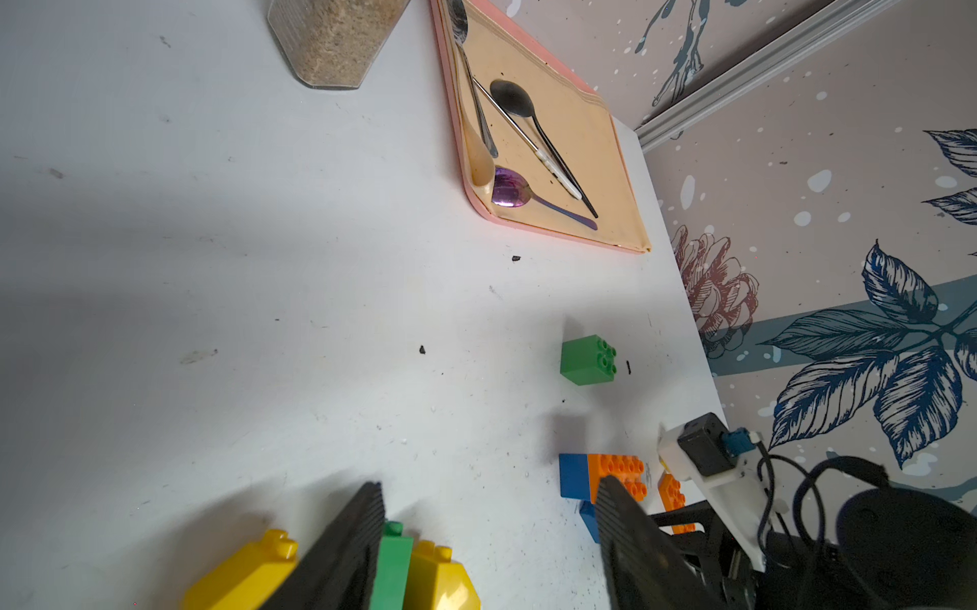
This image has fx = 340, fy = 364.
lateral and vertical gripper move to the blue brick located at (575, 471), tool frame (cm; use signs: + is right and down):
7.3, 15.9
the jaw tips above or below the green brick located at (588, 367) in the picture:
below
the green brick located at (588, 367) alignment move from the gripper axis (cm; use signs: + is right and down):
9.2, 10.4
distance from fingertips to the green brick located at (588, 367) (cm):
23.4
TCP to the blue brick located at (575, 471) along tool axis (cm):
12.9
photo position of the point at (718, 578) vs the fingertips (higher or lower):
lower
